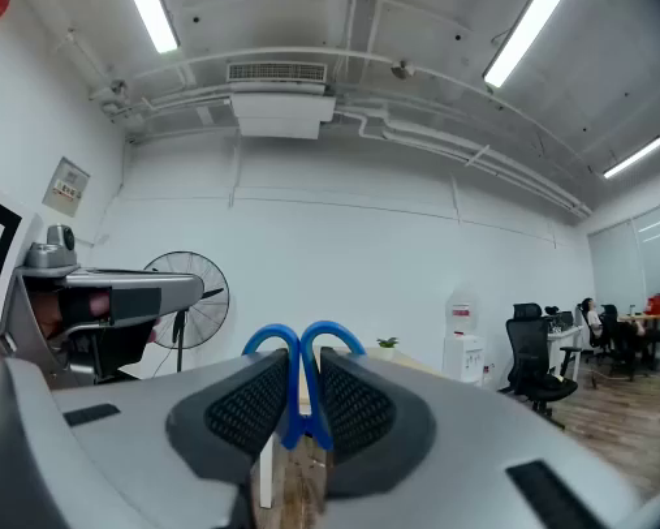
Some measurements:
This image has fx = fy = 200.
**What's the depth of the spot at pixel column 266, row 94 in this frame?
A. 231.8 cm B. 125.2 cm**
B

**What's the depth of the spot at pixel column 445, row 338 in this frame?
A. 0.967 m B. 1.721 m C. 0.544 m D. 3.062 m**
B

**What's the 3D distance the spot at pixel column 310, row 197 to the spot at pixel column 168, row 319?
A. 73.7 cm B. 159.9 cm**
B

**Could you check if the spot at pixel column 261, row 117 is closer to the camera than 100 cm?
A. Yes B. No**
B

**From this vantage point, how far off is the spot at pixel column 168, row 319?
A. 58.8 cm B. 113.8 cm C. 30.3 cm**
B

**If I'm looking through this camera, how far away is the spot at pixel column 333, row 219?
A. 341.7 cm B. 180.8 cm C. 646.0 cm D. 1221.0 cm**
B

